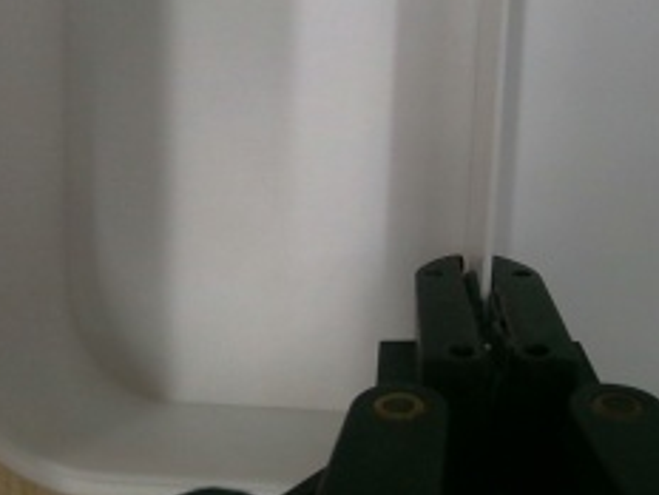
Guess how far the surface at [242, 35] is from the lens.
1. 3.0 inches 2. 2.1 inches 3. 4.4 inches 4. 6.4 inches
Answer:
3
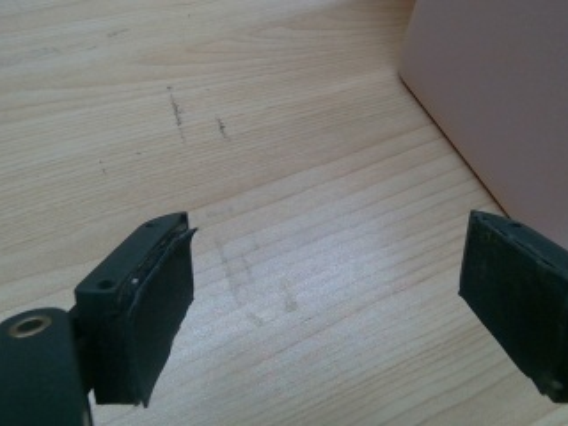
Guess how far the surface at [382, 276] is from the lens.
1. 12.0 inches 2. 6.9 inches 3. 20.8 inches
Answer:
2
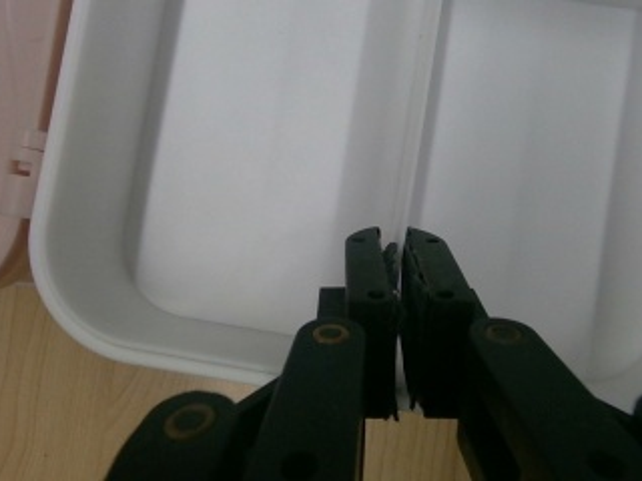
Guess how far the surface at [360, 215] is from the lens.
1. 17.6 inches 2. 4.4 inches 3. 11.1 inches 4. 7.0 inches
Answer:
4
